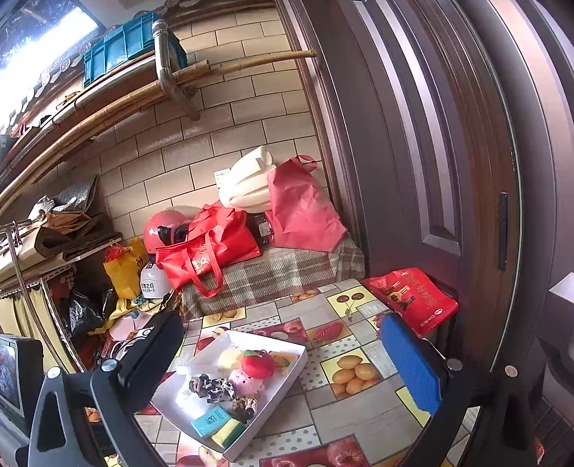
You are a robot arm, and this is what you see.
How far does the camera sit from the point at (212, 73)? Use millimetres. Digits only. 686
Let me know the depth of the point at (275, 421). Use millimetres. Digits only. 327
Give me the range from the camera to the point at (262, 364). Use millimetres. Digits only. 407
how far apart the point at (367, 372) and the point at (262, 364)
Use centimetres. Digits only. 21.4
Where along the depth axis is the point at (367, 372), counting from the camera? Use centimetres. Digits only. 39.5
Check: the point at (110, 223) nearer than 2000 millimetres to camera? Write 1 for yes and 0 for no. 1
